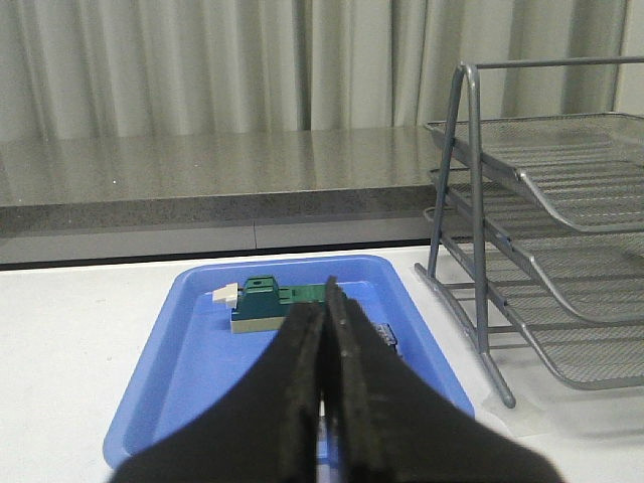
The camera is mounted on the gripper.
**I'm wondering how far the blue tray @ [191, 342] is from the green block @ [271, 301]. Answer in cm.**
~9 centimeters.

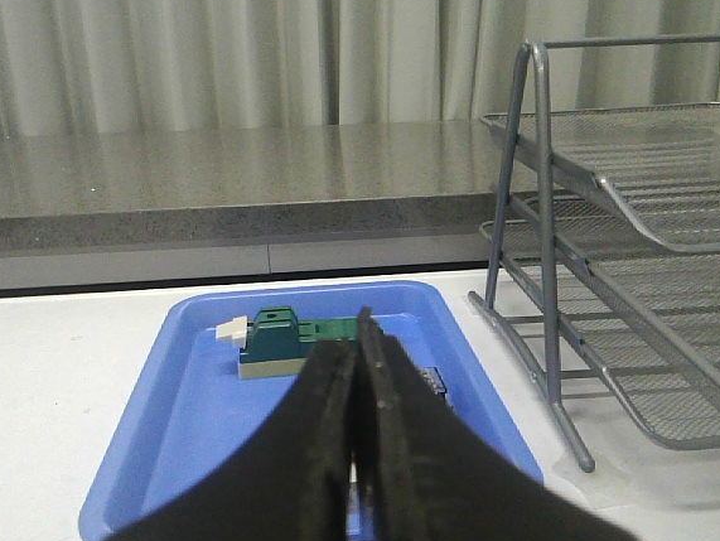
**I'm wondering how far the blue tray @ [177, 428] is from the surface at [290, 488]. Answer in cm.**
~43 centimeters.

